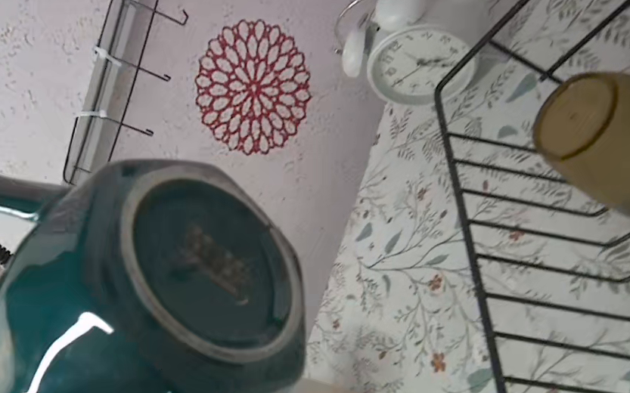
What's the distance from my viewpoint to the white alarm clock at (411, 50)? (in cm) About 57.9 centimetres
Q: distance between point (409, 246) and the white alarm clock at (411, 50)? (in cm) About 19.0 centimetres
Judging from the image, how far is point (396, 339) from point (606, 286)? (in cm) About 20.8 centimetres
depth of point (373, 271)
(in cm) About 64.3 centimetres
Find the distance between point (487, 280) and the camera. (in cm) About 50.0 centimetres
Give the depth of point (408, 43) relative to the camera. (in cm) About 57.2 centimetres
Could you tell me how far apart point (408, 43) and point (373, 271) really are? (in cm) About 23.7 centimetres
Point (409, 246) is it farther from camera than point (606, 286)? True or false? True
